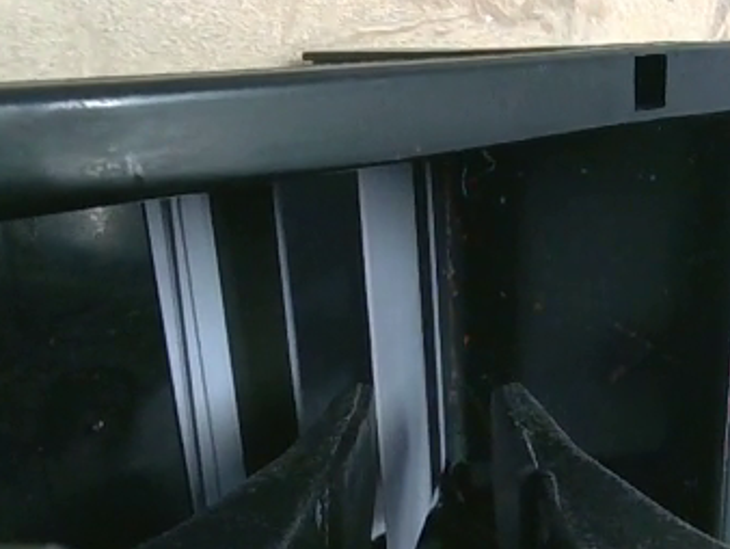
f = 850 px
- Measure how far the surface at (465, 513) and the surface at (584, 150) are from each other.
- 94mm.
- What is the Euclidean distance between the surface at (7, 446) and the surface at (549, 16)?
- 150mm.
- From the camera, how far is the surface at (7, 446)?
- 142mm.
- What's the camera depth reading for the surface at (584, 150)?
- 143mm.
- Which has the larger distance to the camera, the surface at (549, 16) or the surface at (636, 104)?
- The surface at (549, 16).
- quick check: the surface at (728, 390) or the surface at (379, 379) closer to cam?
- The surface at (728, 390).
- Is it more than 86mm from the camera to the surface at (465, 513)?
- Yep.
